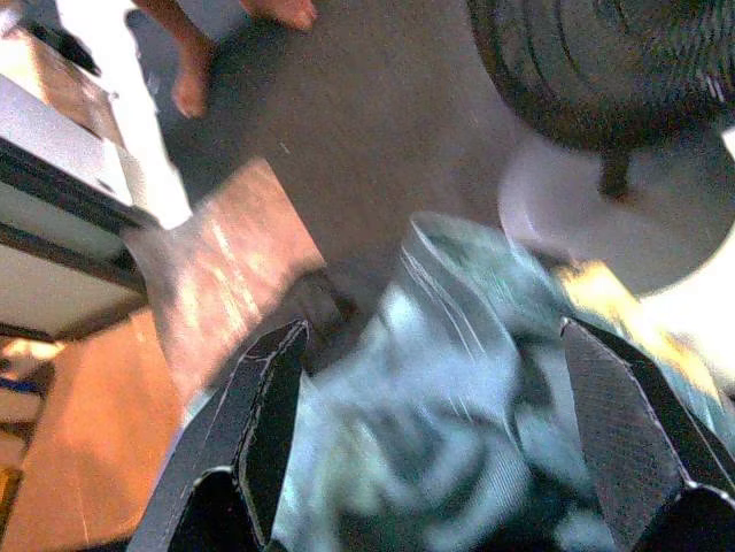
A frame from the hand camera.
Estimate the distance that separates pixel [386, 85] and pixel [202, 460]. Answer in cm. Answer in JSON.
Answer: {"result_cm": 90.3}
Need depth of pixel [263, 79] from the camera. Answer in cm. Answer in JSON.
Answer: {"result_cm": 101.1}
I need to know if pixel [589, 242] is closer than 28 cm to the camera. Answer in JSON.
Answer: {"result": false}
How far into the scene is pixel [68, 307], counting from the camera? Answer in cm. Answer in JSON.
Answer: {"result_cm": 88.4}
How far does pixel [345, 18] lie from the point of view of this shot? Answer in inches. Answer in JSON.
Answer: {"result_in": 38.1}
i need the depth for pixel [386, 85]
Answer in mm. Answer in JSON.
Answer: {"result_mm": 883}
